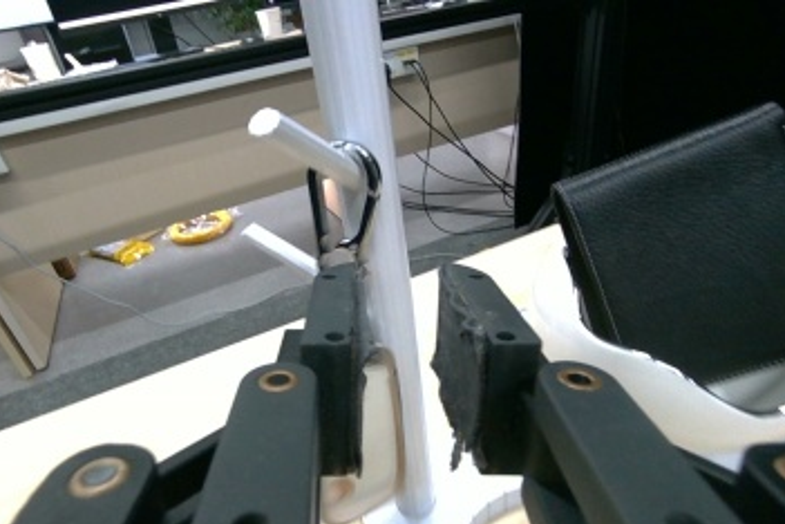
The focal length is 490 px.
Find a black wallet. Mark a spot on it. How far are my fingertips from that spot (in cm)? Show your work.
Where the fingertips would meet: pixel (401, 301), depth ≈ 11.4 cm
Black wallet: pixel (701, 258), depth ≈ 21.5 cm
Ahead = object depth − fingertip depth = 21.5 − 11.4 = 10.1 cm
Right of the fingertips ≈ 14.2 cm
Down from the fingertips ≈ -1.2 cm
Distance = √(ahead² + right² + down²) = √(10.1² + 14.2² + (-1.2)²) = 17.5 cm
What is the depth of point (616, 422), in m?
0.061
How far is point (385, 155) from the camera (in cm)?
15.0
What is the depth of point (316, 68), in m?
0.136
